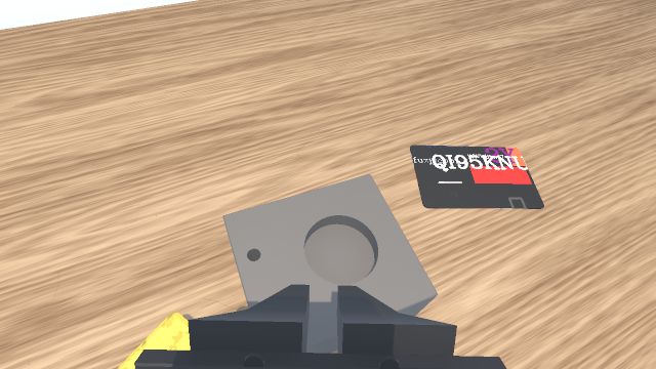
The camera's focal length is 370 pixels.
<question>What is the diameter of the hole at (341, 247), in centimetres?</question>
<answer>3.6cm.</answer>
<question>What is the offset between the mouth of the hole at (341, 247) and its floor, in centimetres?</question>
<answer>1.0cm.</answer>
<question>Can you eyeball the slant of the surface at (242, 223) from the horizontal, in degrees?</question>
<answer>0 degrees.</answer>
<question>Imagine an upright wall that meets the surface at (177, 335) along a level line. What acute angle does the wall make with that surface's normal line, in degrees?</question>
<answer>0 degrees.</answer>
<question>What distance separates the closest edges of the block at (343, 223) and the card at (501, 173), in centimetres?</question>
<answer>4.2cm.</answer>
